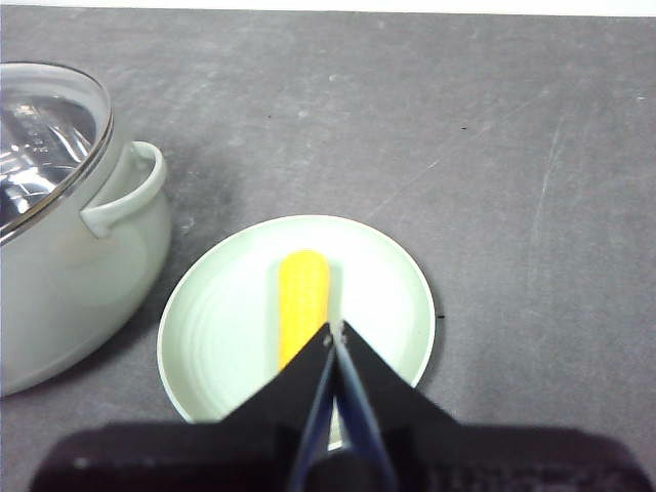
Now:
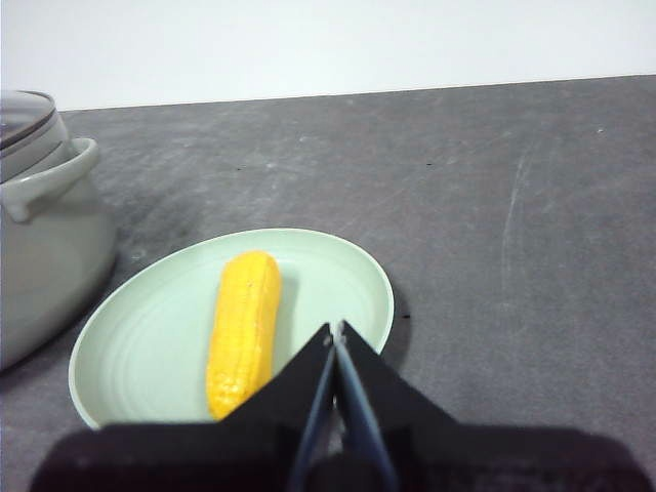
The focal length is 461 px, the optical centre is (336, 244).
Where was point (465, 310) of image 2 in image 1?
[493, 313]
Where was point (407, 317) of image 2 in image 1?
[441, 317]
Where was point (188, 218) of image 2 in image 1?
[228, 180]
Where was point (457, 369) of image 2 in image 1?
[484, 375]
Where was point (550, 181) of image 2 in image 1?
[583, 165]
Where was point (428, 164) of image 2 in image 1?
[463, 128]
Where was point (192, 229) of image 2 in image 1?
[234, 194]
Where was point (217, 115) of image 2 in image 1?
[237, 31]
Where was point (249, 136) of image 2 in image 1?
[275, 69]
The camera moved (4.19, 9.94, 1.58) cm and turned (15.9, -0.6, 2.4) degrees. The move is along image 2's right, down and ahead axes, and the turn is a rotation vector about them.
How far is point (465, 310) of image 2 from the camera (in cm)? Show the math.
Match in image 1: (493, 313)
Lens distortion: small
Without the rotation = (493, 313) rotated by (-15.9, 0.6, -2.4) degrees = (518, 446)
Disparity in y = 446 - 310 = 136 px
Pixels from centre = 446 - 244 = 202 px
Depth = (focal length · move down - pixels from centre · move ahead) / disparity = (461 · 9.94 - 202 · 1.58) / 136 = (4582.34 - 319.16) / 136 = 4263.18 / 136 = 31.3 cm
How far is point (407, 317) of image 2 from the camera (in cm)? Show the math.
Match in image 1: (441, 317)
Lens distortion: small
Without the rotation = (441, 317) rotated by (-15.9, 0.6, -2.4) degrees = (462, 453)
Disparity in y = 453 - 317 = 136 px
Pixels from centre = 453 - 244 = 209 px
Depth = (focal length · move down - pixels from centre · move ahead) / disparity = (461 · 9.94 - 209 · 1.58) / 136 = (4582.34 - 330.22) / 136 = 4252.12 / 136 = 31.3 cm
